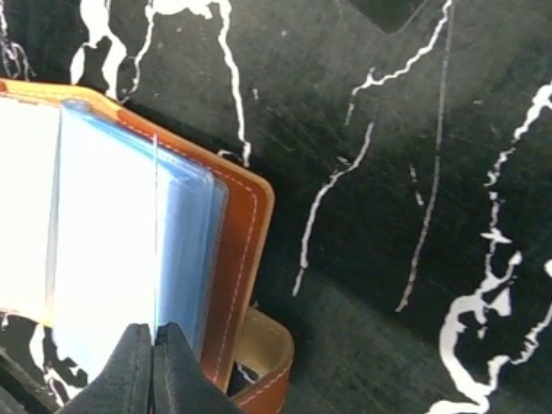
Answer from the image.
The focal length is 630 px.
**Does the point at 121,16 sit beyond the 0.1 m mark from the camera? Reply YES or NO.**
YES.

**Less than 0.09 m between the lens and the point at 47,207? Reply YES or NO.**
NO.

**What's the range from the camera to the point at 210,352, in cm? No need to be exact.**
Roughly 18 cm.

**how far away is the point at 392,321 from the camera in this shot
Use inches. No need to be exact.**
Roughly 7 in.

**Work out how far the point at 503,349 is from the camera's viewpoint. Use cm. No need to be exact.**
Roughly 16 cm.

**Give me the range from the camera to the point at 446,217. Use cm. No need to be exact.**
Roughly 15 cm.

